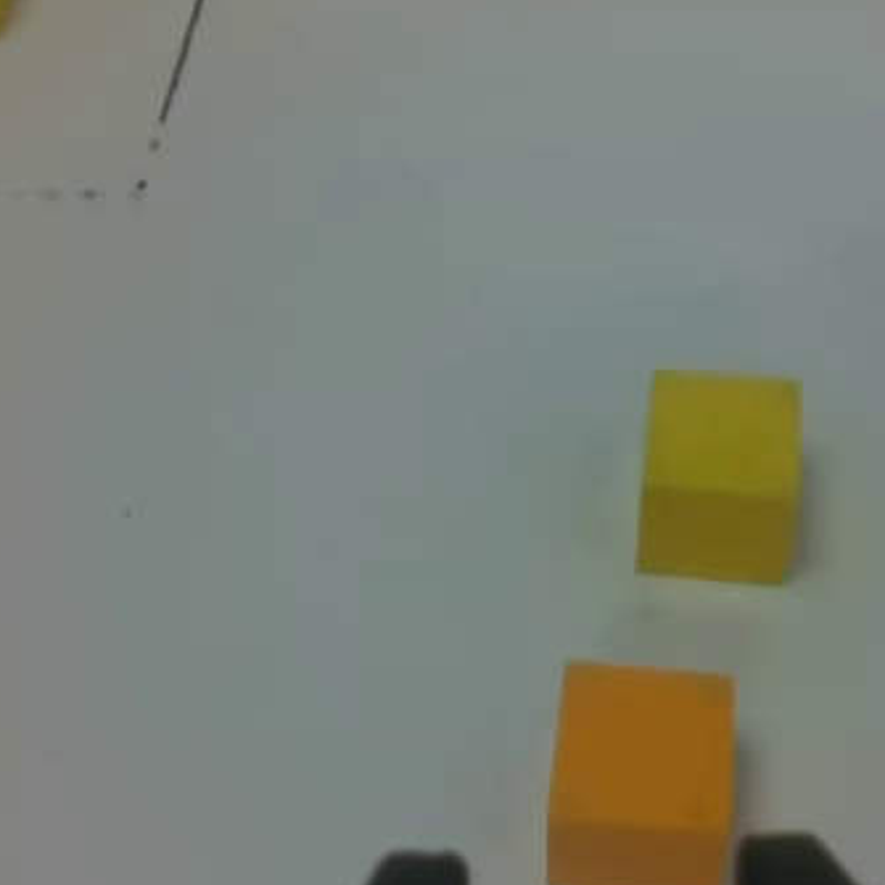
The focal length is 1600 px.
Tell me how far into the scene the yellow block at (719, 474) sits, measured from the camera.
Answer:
413 millimetres
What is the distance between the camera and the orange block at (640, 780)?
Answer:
362 millimetres
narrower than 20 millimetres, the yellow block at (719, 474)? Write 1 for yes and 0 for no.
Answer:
0
